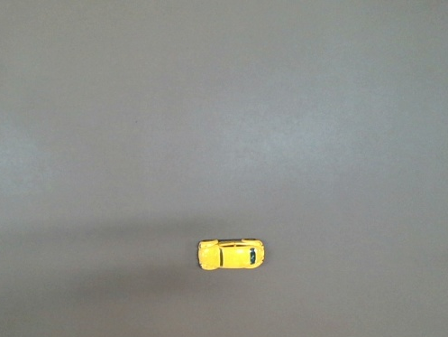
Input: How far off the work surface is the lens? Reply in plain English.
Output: It's 57.6 centimeters up.
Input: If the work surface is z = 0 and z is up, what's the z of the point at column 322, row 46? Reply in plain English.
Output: Its height is 0.0 centimeters.
